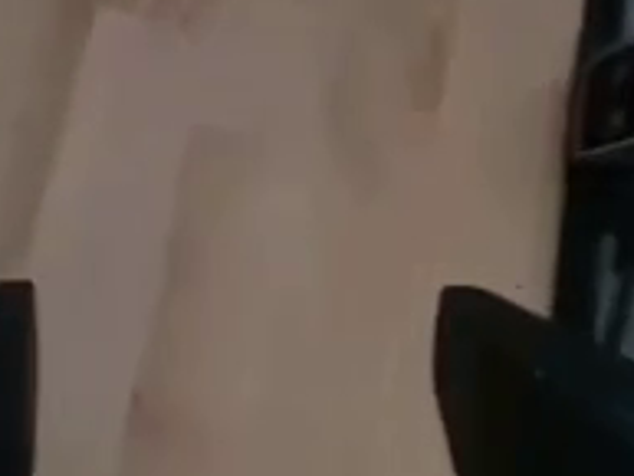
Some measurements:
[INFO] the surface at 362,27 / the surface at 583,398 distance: 35.1 cm
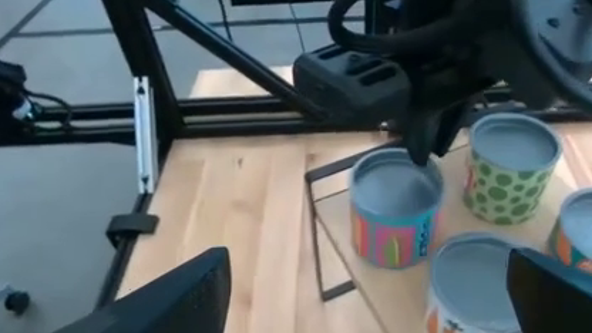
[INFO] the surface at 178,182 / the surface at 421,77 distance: 46.5 cm
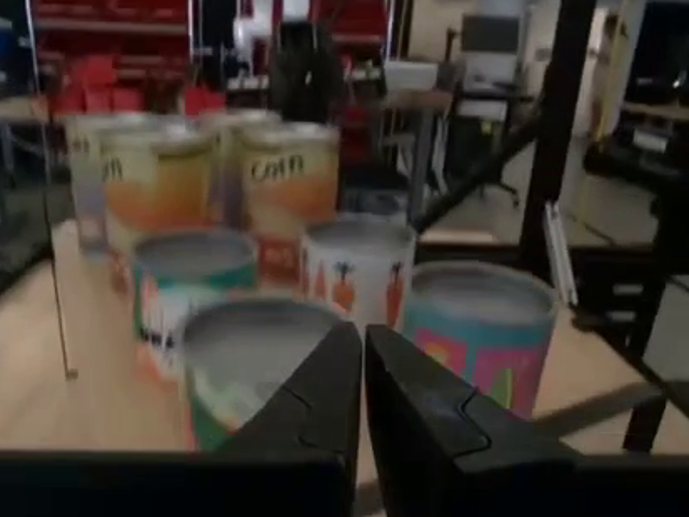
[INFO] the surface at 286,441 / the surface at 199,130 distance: 29.9 cm
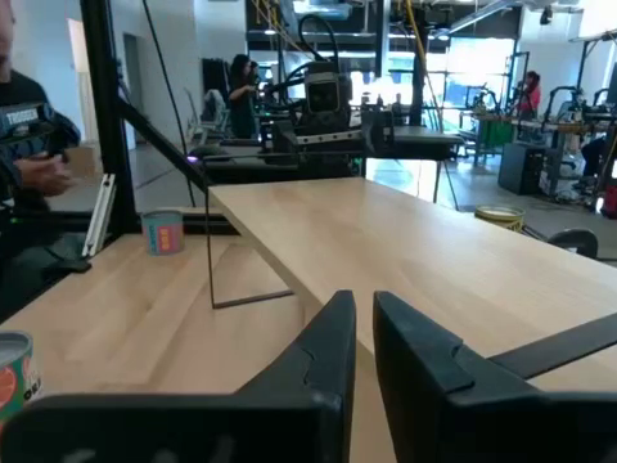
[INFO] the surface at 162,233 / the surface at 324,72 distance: 34.9 cm
